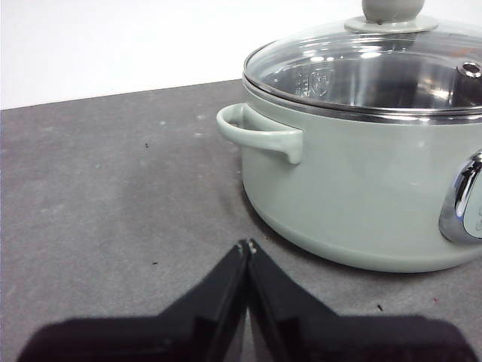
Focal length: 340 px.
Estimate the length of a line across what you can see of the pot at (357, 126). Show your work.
Physical span: about 19.4 cm
Edges: (349, 19), (349, 265)
Span in the image = 265 - 19 = 246 px
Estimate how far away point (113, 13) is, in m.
0.669
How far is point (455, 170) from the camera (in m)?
0.199
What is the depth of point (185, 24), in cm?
71.4
